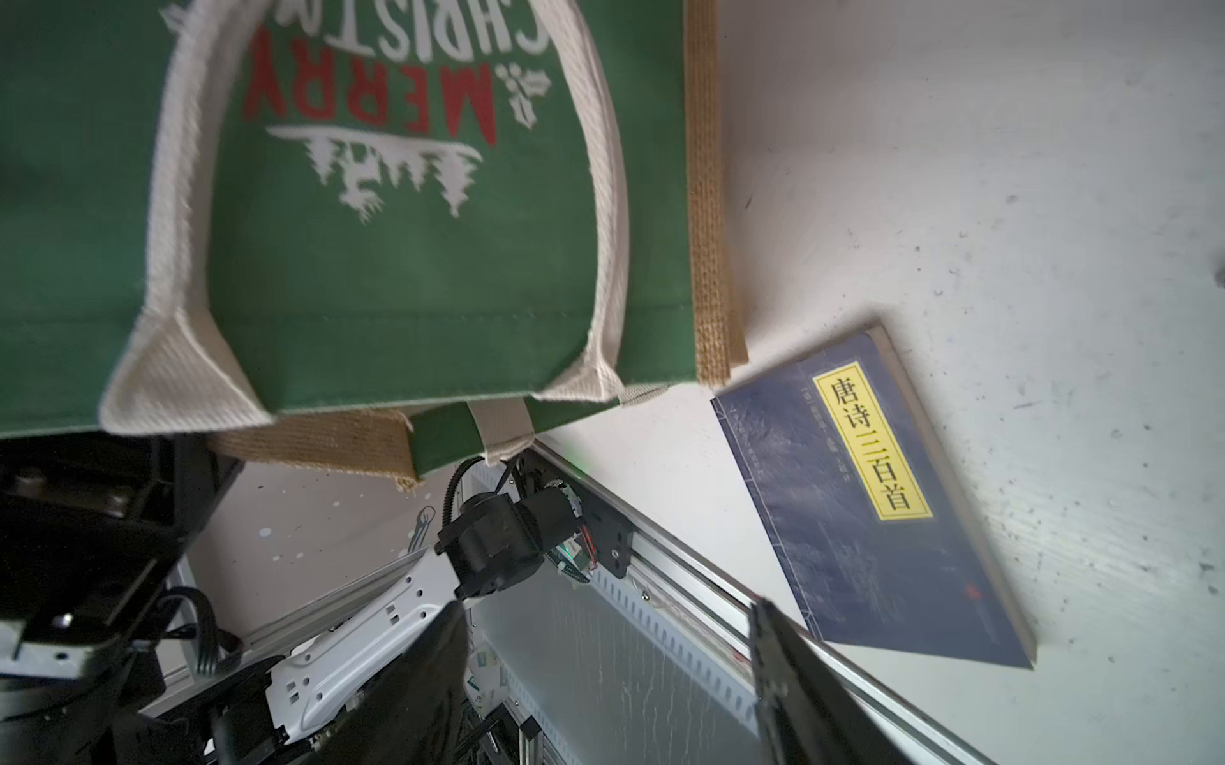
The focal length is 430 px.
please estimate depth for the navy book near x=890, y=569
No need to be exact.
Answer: About 27 centimeters from the camera.
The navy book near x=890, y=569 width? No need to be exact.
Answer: Something like 13 centimeters.
